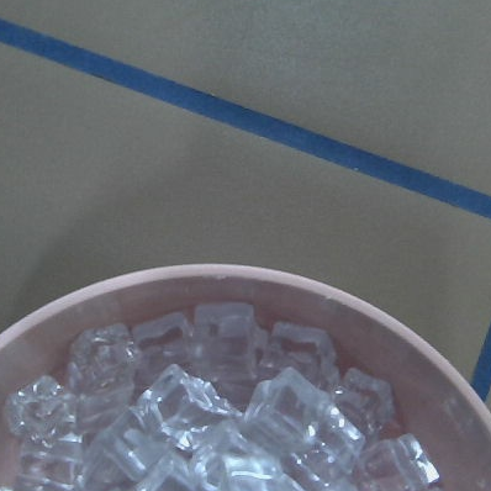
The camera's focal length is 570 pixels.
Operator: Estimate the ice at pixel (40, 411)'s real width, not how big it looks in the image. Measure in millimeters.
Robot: 25 mm.
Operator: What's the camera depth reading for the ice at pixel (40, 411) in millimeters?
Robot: 212 mm.
